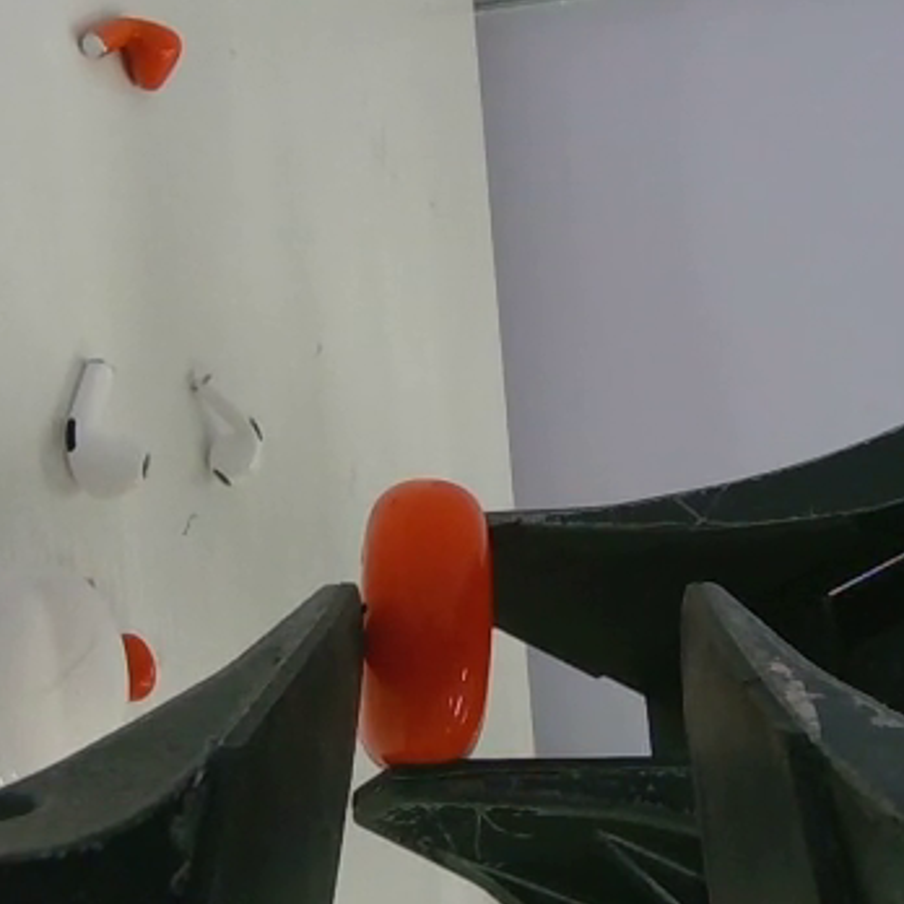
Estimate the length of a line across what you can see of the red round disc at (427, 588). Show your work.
True size ≈ 4.3 cm
Edge pixels: (427, 481), (427, 762)
Apparent size = 762 − 481 = 281 px
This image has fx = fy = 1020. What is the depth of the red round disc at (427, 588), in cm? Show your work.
Depth = focal length × true size ÷ apparent size = 1020 × 4.3 ÷ 281 = 15.6 cm
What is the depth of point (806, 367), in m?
0.800
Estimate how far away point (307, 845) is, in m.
0.108
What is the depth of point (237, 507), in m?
0.305
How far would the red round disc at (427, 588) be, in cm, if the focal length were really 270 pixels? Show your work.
Depth = focal length × true size ÷ apparent size = 270 × 4.3 ÷ 281 = 4.1 cm
